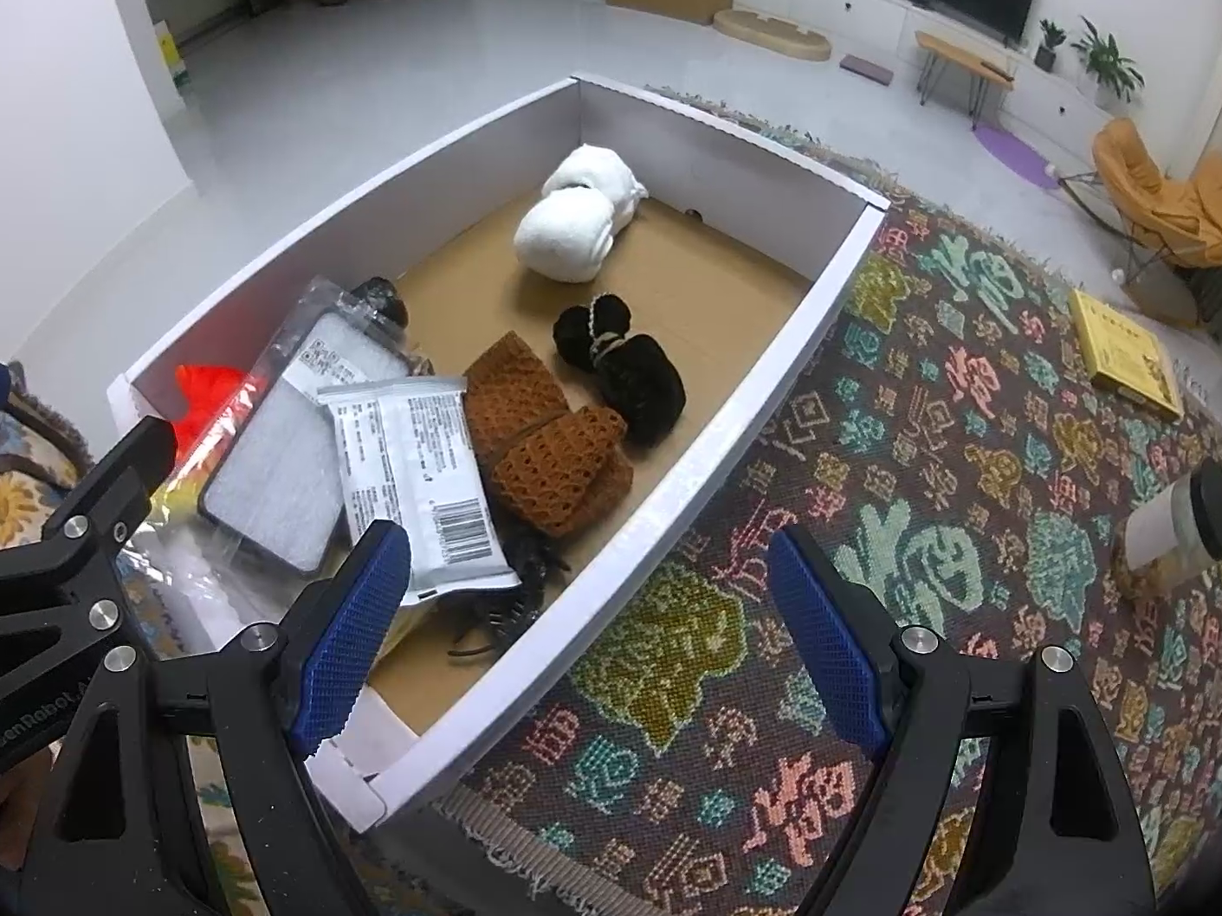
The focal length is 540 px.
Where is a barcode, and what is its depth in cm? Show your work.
Pixel: (462, 532)
Opposite edges: (455, 502), (469, 561)
Apparent size = √((469 − 455)² + (561 − 502)²) = 61 px
Physical size ≈ 3.1 cm
Depth = focal length × physical size / apparent size = 540 × 3.1 / 61 = 27.4 cm
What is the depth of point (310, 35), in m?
2.452
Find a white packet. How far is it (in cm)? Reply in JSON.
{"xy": [405, 450], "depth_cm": 26.9}
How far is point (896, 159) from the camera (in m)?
1.516
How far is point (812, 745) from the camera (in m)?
0.233
